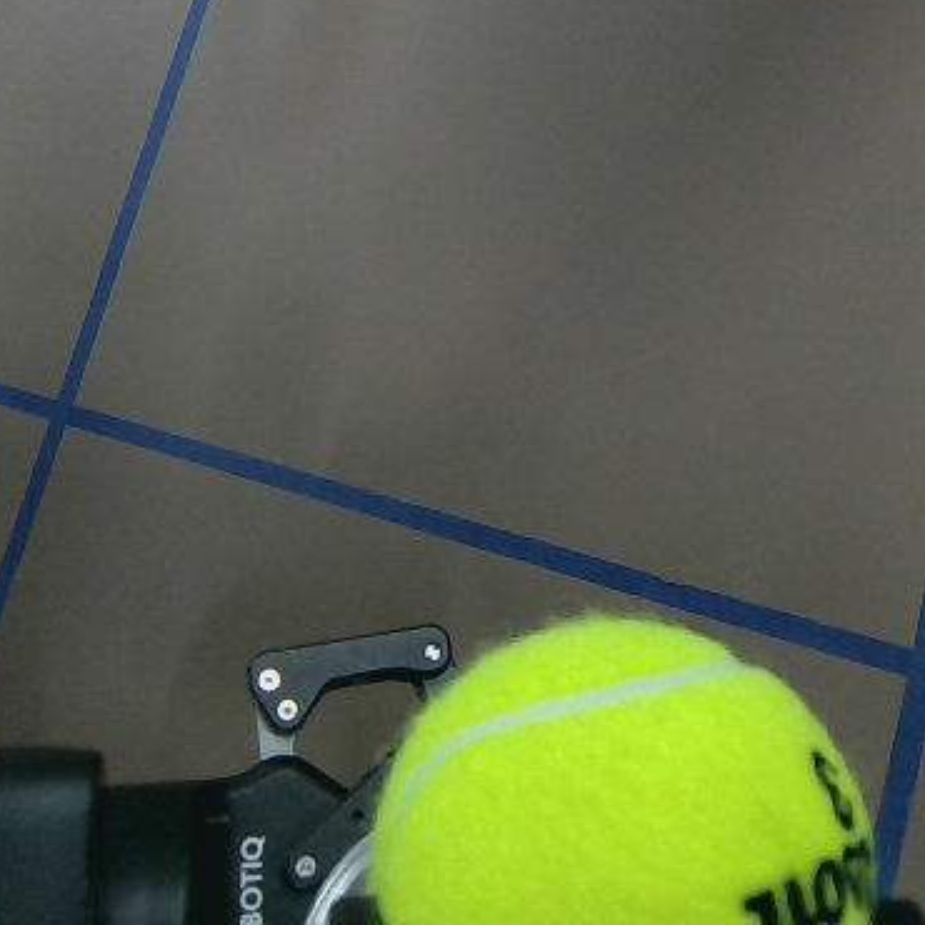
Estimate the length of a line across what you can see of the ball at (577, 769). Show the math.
True size ≈ 5.4 cm
Edges: (391, 769), (848, 769)
Size in pixels = 848 - 391 = 457 px
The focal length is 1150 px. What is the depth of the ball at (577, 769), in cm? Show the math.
Distance = focal length * true size / size in pixels = 1150 * 5.4 / 457 = 13.6 cm
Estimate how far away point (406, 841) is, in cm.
13.1
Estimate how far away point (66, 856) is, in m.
0.27
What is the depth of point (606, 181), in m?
0.49
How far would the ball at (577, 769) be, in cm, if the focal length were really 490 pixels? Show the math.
Distance = focal length * true size / size in pixels = 490 * 5.4 / 457 = 5.8 cm
